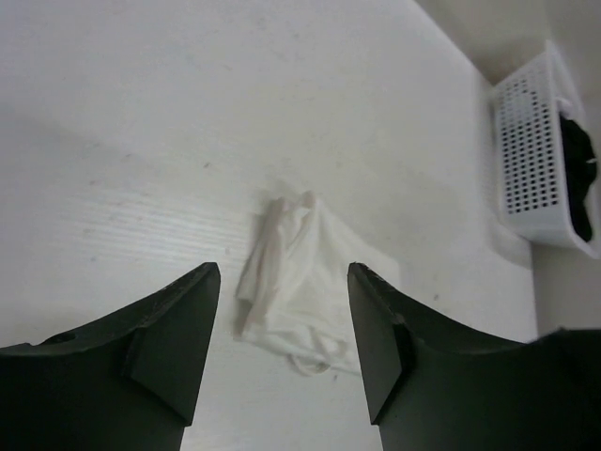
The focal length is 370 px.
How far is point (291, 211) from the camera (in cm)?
28.9
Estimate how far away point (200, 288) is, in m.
0.125
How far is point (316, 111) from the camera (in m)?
0.359
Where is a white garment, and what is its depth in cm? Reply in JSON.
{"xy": [293, 282], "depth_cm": 29.9}
